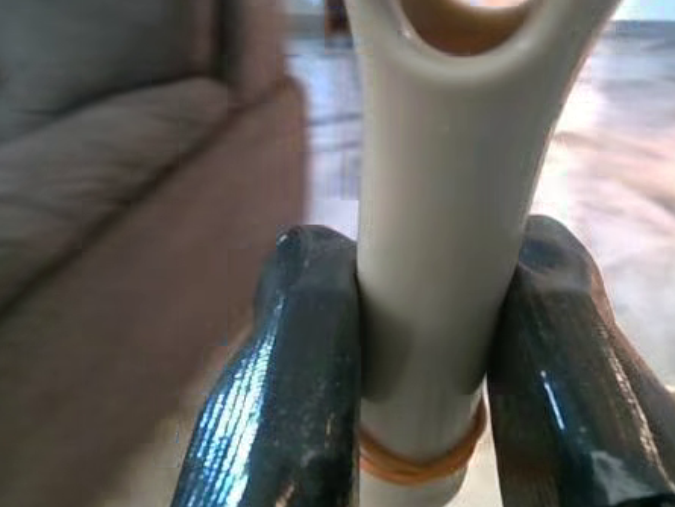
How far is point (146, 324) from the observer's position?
0.868 m

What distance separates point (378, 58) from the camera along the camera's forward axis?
6.0 cm

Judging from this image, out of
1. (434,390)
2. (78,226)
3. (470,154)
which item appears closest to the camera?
(470,154)

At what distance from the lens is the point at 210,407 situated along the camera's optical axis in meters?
0.066

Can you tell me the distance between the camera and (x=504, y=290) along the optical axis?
78mm

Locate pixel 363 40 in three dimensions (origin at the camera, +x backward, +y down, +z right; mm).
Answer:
(-61, -21, 3)

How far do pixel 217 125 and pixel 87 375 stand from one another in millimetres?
386

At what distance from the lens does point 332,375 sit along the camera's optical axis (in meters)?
0.066

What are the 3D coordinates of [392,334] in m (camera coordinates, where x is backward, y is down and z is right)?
(-0.081, 0.010, 0.007)

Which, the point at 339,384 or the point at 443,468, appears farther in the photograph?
the point at 443,468

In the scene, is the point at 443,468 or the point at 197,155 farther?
the point at 197,155

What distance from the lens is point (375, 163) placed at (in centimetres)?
6.9

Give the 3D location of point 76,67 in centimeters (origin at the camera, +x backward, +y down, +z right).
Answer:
(-88.2, -26.1, -36.4)

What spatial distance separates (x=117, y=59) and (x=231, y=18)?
0.182 m

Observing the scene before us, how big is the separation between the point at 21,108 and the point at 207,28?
291mm

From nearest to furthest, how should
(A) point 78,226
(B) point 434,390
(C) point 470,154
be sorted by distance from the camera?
(C) point 470,154 → (B) point 434,390 → (A) point 78,226

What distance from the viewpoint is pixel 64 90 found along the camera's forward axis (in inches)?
35.27

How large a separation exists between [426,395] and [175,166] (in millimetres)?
817

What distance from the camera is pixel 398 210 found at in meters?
0.070

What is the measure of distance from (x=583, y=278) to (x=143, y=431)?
933mm

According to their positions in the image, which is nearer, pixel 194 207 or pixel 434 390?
pixel 434 390

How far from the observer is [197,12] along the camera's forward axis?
0.885 m

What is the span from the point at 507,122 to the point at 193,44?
0.914 meters
